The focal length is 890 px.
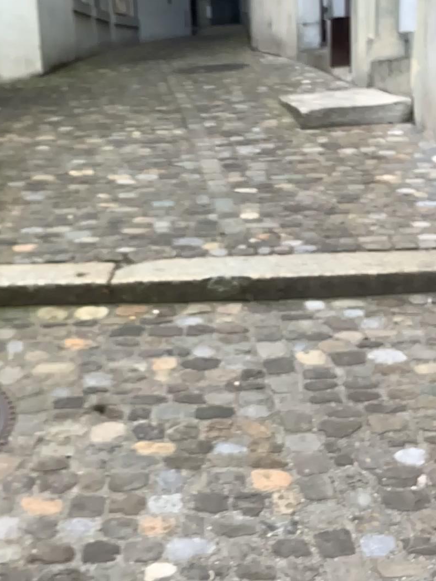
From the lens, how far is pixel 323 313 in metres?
3.10

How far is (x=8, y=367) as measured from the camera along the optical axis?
278 centimetres

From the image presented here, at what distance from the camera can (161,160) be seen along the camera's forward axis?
4.79 metres

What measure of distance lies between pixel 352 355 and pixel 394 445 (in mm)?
510

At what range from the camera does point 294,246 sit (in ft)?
11.5

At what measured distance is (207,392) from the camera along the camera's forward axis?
262 cm

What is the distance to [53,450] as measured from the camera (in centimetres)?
236

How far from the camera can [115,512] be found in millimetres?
2124

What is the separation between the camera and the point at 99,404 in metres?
2.57

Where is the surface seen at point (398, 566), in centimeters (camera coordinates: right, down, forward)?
(40, 61, 196)

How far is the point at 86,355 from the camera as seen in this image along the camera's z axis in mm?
2837

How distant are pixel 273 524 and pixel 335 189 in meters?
2.43

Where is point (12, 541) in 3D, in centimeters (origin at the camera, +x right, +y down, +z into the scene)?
(-48, 58, 203)

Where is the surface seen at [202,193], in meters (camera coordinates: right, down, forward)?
(-0.07, -0.46, 4.22)
